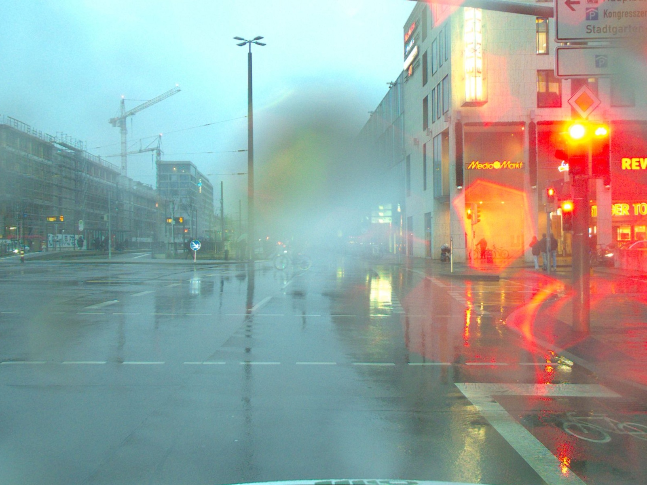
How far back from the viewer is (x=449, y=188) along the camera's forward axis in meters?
45.7

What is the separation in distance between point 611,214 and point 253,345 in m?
41.6

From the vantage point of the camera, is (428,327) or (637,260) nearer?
(637,260)

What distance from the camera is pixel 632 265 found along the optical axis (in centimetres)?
2614

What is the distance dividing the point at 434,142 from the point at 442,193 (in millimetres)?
4866

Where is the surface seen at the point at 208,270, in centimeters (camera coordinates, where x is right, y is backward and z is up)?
(-695, -3944, -161)

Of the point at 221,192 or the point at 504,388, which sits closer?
the point at 504,388

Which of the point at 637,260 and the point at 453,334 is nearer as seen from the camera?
the point at 637,260

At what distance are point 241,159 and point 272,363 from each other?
107 ft

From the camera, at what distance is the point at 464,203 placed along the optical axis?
148ft

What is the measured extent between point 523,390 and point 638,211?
162 ft

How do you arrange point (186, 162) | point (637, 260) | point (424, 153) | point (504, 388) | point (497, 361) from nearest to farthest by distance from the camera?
point (504, 388), point (497, 361), point (637, 260), point (186, 162), point (424, 153)

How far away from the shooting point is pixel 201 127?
46073mm

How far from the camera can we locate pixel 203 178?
3928cm

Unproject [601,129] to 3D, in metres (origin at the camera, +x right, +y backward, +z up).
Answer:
(19.34, -45.03, 7.49)

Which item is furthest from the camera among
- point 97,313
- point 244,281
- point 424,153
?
point 424,153

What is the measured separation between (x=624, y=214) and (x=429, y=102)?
17479 mm

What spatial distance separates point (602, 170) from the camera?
148 ft

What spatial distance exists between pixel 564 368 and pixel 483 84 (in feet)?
16.7

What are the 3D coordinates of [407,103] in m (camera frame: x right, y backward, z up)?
(7.90, -61.32, 12.52)

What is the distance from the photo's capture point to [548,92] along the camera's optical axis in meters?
10.8

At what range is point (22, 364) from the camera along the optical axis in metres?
7.76

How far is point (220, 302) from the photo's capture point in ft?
129
